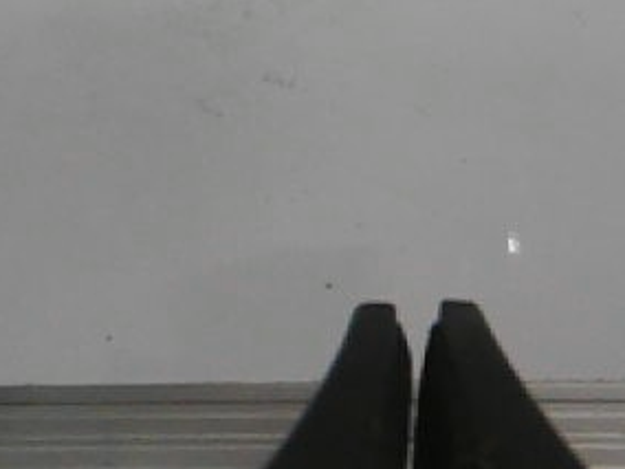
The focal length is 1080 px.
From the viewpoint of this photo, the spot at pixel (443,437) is 9.2 cm away.
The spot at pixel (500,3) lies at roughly 17.6 cm from the camera.
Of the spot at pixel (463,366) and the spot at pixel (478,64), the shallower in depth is the spot at pixel (463,366).
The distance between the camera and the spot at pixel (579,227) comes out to 17.8 cm.
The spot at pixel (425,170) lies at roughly 18.1 cm from the camera.
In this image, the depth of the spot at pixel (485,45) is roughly 17.7 cm.
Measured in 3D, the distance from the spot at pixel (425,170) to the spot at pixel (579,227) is 2.7 cm.
